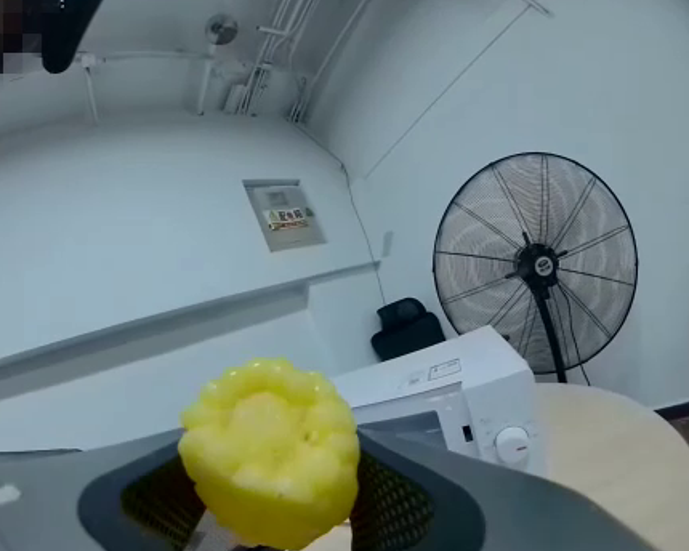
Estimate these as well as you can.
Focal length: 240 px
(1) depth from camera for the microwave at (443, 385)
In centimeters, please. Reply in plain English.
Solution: The microwave at (443, 385) appears at a camera distance of 29 centimeters.
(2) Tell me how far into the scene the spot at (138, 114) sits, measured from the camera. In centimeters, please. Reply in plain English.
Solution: In this image, the depth of the spot at (138, 114) is roughly 120 centimeters.
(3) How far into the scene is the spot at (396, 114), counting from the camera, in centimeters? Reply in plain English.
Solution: From the viewpoint of this photo, the spot at (396, 114) is 159 centimeters away.
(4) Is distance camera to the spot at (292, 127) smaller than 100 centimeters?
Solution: No
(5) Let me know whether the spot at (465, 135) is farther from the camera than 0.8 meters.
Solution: Yes
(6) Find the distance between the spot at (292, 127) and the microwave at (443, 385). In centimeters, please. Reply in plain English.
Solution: The vector from the spot at (292, 127) to the microwave at (443, 385) has a length of 230 centimeters.
